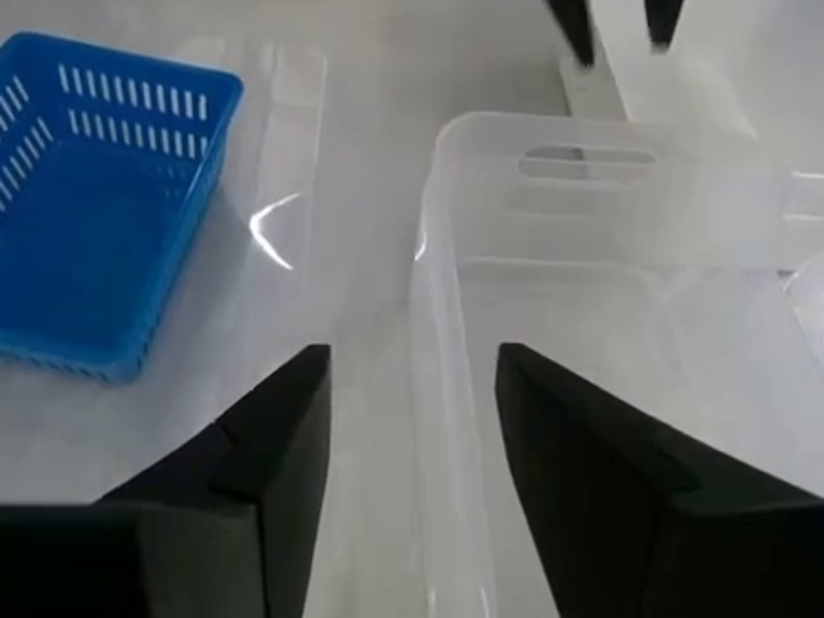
1. Determine the lateral and vertical displacement of the end effector required to align it with the white basket located at (768, 71) in the gripper's frame. Measure in cm.
24.4 right, 4.2 up
2. Should the TCP slide left or right to align with the blue gridded basket located at (10, 251)?
left
3. How far does the camera sit from the blue gridded basket located at (10, 251)? Measure in cm.
29.2
4. How far ahead along the tool axis is the white basket located at (768, 71) from the TCP? Measure in cm.
32.1
